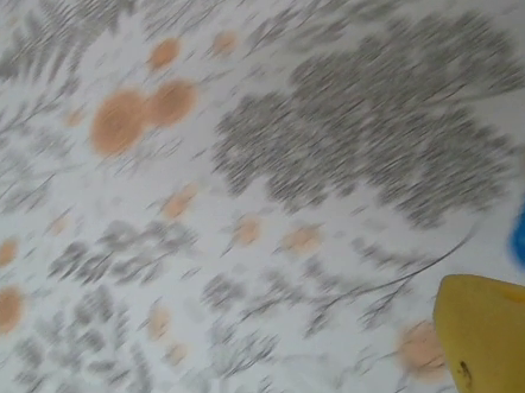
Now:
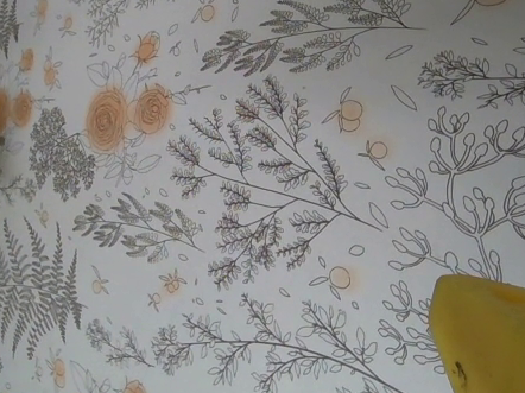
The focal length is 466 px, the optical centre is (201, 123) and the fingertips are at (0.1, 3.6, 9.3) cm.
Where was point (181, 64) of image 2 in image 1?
[33, 270]
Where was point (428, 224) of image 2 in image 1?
out of view
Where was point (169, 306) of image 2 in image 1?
out of view
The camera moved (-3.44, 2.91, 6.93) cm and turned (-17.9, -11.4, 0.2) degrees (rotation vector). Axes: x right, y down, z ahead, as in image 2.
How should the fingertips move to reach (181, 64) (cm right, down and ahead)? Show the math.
In image 1: (33, 270)
Lens distortion: small
With the camera's turn undone = (33, 270) rotated by (17.9, 11.4, -0.2) degrees = (138, 117)
Shift in y = 117 - 64 = 53 px
Pixels from centre = 117 - 123 = -6 px
Depth = (focal length * move down - pixels from centre * move ahead) / shift = (466 * 2.91 - (-6) * 6.93) / 53 = (1356.06 - (-41.58)) / 53 = 1397.64 / 53 = 26.4 cm
Right of the camera = (x - centre x) * depth / focal length = (181 - 201) * 26.4 / 466 = -1.1 cm
Down from the camera = (y - centre y) * depth / focal length = (64 - 123) * 26.4 / 466 = -3.3 cm
From the fingertips = (right, down, depth) - fingertips = (-1.1, -3.3, 26.4) - (0.1, 3.6, 9.3) = (-1.2, -6.9, 17.1) cm
Between the fingers? no
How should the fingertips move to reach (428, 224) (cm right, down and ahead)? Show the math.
In image 1: out of view, so can't triangulate
Depth by eye ≈ 17.2 cm
Right of the camera = (x - centre x) * depth / focal length = (428 - 201) * 17.2 / 466 = 8.4 cm
Down from the camera = (y - centre y) * depth / focal length = (224 - 123) * 17.2 / 466 = 3.7 cm
From the fingertips = (right, down, depth) - fingertips = (8.4, 3.7, 17.2) - (0.1, 3.6, 9.3) = (8.3, 0.1, 7.9) cm
Between the fingers? no
